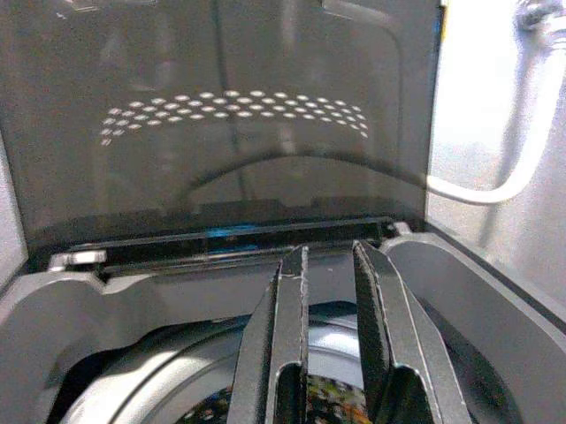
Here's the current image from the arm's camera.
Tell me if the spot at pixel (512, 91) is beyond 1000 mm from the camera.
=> no
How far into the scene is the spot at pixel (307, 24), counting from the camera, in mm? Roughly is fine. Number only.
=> 340
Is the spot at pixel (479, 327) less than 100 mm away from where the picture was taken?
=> no
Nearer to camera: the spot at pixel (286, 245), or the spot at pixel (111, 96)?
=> spot at pixel (111, 96)
